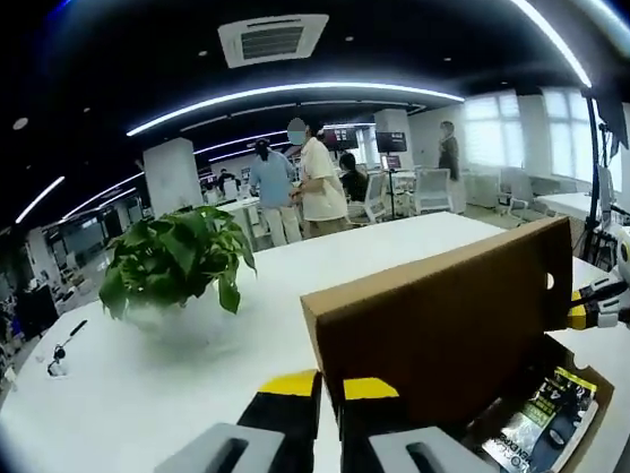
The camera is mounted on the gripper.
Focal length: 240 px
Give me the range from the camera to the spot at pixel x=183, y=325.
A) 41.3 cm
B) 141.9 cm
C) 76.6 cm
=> A)
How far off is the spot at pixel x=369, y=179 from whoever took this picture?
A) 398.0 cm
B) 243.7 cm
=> B)
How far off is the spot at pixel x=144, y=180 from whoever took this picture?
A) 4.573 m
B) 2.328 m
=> A)
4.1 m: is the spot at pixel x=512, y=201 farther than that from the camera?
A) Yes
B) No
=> B)
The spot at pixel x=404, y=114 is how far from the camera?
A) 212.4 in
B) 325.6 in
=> A)
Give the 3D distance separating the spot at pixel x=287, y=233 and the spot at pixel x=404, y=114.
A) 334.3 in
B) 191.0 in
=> B)
